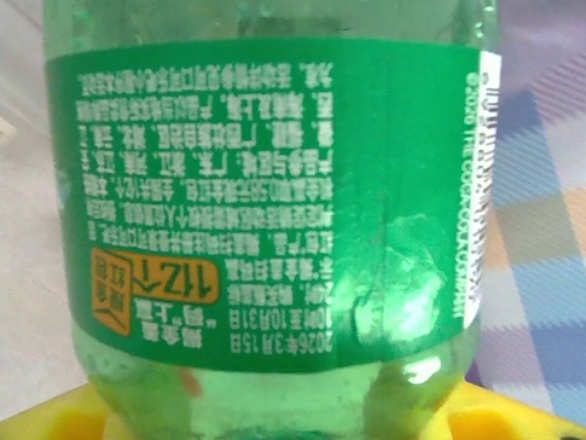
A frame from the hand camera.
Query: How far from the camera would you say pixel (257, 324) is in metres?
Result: Approximately 0.044 metres.
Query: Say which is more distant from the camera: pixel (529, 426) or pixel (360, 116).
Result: Pixel (529, 426).
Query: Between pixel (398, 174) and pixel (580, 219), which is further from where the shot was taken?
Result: Pixel (580, 219).
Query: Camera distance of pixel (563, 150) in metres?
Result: Approximately 0.613 metres.
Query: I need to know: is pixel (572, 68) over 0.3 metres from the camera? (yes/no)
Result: Yes.
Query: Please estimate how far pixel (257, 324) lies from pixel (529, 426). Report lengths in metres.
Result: Approximately 0.046 metres.
